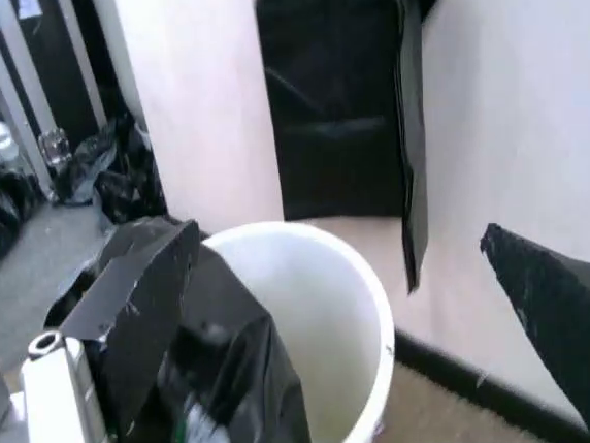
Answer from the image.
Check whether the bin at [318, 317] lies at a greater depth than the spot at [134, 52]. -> nope
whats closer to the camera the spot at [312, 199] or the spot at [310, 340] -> spot at [310, 340]
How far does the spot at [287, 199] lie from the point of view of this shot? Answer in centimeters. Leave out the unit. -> 51.7
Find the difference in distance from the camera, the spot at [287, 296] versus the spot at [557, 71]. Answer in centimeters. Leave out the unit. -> 10.5
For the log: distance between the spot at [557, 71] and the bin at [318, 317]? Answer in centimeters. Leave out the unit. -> 31.9
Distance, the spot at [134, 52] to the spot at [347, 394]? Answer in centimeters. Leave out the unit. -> 69.5
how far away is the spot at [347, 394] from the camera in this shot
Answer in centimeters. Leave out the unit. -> 38.8
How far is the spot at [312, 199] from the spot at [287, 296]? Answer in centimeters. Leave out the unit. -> 13.0
